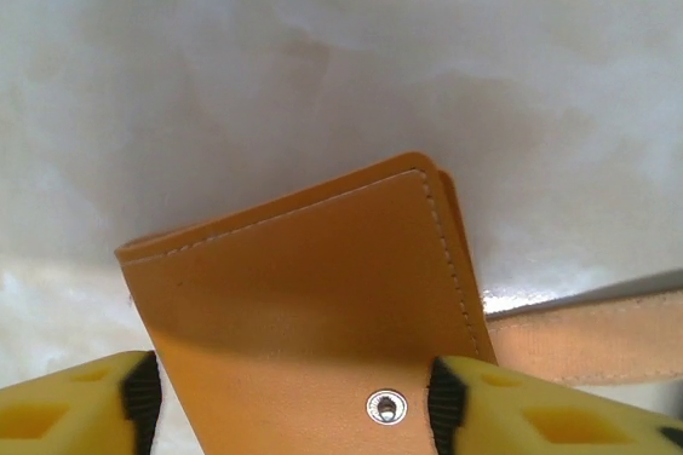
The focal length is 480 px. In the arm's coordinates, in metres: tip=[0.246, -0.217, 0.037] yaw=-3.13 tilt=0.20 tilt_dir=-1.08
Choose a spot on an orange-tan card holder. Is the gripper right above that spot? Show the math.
Orange-tan card holder: at (311, 297)
Going straight down, the gripper lands at: (299, 351)
Error right in the image ≈ 0.003 m
Error up in the image ≈ 0.013 m
Image right, in the arm's axes = (cos(yaw), sin(yaw)) = (cos(-3.13), sin(-3.13)) = (-1.000, -0.012)
Image up, in the arm's axes = (-sin(yaw), cos(yaw)) = (0.012, -1.000)
Move = error right × image right + error up × image up = 0.003 × (-1.000, -0.012) + 0.013 × (0.012, -1.000) = (-0.003, -0.013) m
Target = tip + move = (0.246, -0.217) + (-0.003, -0.013) = (0.243, -0.230) m
Distance to move = √((-0.003)² + (-0.013)²) = 0.013 m
Lined up (within 0.02 m)? 0.013 < 0.02, so yes
